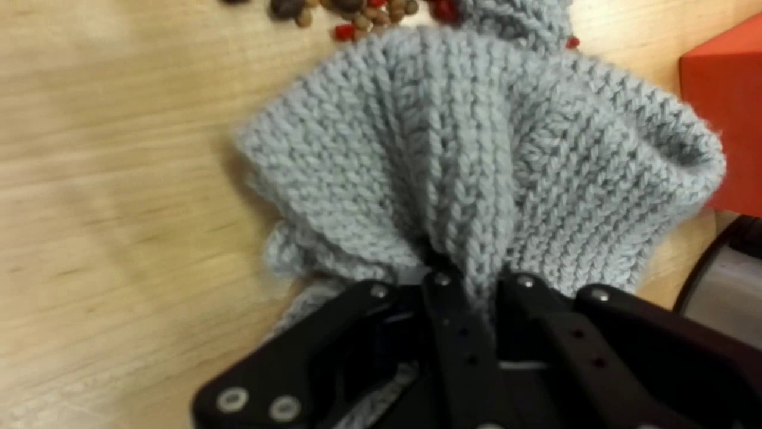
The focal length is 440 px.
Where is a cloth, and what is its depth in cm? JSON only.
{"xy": [464, 137], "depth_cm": 12.1}
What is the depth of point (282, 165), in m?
0.127
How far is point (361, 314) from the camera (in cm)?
10.8
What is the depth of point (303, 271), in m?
0.150
